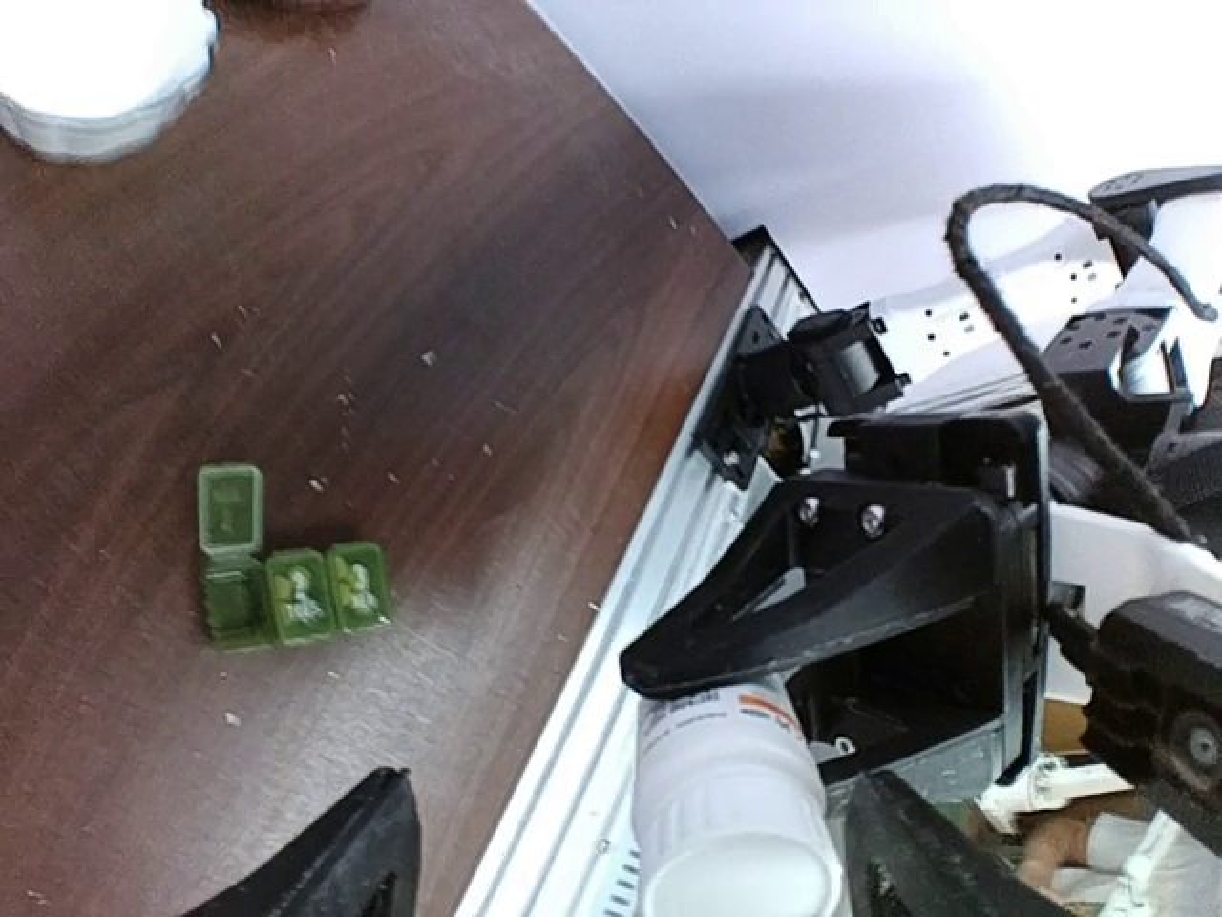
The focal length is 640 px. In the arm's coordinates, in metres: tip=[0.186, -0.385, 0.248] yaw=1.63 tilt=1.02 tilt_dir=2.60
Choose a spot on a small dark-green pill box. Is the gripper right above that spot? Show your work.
Small dark-green pill box: pixel (287, 583)
Spot straight below the gripper: (635, 812)
Gap right in the picture ≈ -0.012 m
Gap up in the picture ≈ 0.064 m
Picture right, in the arm's axes = (cos(yaw), sin(yaw)) = (cos(1.63), sin(1.63)) = (-0.059, 0.998)
Picture up, in the arm's axes = (-sin(yaw), cos(yaw)) = (-0.998, -0.059)
Move = gap right × picture right + gap up × picture up = -0.012 × (-0.059, 0.998) + 0.064 × (-0.998, -0.059) = (-0.063, -0.016) m
New position = tip + move = (0.186, -0.385) + (-0.063, -0.016) = (0.123, -0.401) m
Length of the move = √((-0.063)² + (-0.016)²) = 0.065 m
Lined up (within 0.02 m)? 0.065 ≥ 0.02, so no
